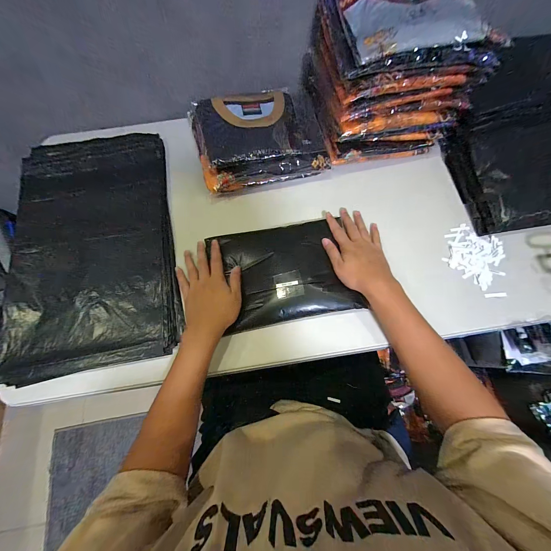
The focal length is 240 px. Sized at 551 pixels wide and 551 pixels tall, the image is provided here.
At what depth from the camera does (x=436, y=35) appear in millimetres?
348

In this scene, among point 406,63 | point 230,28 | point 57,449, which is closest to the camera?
point 406,63

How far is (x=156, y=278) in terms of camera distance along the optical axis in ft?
1.507

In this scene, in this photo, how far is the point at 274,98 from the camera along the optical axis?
528 millimetres

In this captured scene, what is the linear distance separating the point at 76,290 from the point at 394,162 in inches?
27.12

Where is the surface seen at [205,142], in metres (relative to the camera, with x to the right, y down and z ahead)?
(-0.140, -0.265, 0.487)

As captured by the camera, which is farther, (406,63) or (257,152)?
(257,152)

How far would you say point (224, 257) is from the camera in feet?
1.554

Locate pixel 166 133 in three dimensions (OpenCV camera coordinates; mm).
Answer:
(-256, -332, 573)

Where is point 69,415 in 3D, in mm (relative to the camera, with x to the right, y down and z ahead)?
(-899, 610, 1066)

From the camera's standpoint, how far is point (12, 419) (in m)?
1.053

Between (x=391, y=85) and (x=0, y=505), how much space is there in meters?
1.898

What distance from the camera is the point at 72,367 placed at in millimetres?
410

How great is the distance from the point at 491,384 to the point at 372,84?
1037mm

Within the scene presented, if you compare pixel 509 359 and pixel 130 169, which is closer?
pixel 130 169

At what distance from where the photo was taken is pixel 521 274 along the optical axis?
0.452 m

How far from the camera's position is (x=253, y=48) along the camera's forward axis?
0.521 metres

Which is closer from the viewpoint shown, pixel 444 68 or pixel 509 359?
pixel 444 68

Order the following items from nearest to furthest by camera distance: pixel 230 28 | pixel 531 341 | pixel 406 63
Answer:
pixel 406 63, pixel 230 28, pixel 531 341

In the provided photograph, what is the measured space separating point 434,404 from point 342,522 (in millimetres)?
205

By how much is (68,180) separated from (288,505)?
695 millimetres

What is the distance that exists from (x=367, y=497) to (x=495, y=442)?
0.566 feet

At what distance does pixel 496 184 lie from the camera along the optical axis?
18.32 inches
